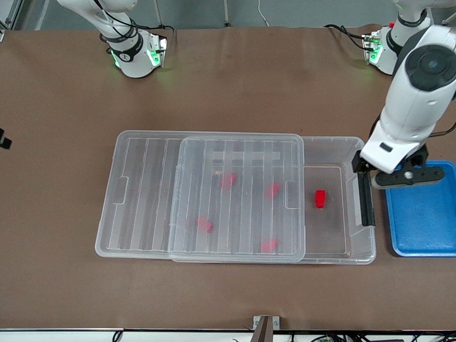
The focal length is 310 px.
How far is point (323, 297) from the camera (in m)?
0.991
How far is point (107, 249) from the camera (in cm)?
85.9
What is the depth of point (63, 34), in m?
1.379
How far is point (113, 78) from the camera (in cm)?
130.0
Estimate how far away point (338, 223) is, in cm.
107.0
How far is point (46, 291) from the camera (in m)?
1.009
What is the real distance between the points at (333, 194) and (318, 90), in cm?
43.9
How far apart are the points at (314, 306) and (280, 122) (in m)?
0.666
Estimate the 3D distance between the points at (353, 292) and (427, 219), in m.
0.362
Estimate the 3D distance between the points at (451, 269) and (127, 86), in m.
1.375
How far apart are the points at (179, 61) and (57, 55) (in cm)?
52.8
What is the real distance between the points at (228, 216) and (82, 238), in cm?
55.1
